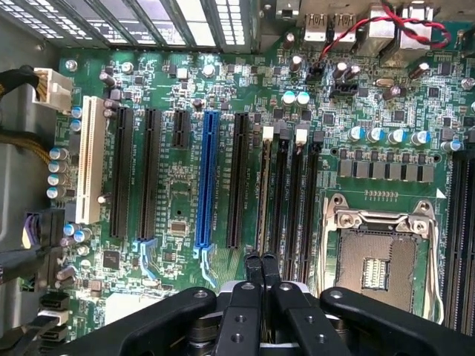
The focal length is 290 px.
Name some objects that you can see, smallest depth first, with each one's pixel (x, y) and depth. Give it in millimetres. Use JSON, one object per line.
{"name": "cylindrical capacitor", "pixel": [341, 69], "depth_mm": 182}
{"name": "cylindrical capacitor", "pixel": [421, 137], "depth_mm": 182}
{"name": "cylindrical capacitor", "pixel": [416, 73], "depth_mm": 183}
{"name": "cylindrical capacitor", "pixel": [397, 136], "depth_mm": 184}
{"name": "cylindrical capacitor", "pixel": [289, 40], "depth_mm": 184}
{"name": "cylindrical capacitor", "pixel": [374, 135], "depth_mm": 185}
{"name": "cylindrical capacitor", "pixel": [295, 63], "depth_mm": 185}
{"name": "cylindrical capacitor", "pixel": [355, 133], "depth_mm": 186}
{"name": "cylindrical capacitor", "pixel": [288, 98], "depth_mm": 189}
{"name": "white power connector", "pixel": [59, 87], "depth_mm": 190}
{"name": "white PCI slot", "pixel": [93, 123], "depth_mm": 192}
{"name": "black PCIe slot", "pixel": [240, 152], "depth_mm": 194}
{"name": "black PCIe slot", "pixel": [153, 117], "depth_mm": 195}
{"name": "cylindrical capacitor", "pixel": [108, 80], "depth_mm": 198}
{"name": "black PCIe slot", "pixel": [123, 143], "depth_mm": 198}
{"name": "cylindrical capacitor", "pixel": [54, 166], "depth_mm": 201}
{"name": "cylindrical capacitor", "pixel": [54, 179], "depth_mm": 201}
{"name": "cylindrical capacitor", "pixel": [56, 153], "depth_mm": 201}
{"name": "cylindrical capacitor", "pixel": [58, 192], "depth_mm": 203}
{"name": "cylindrical capacitor", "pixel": [68, 271], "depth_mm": 204}

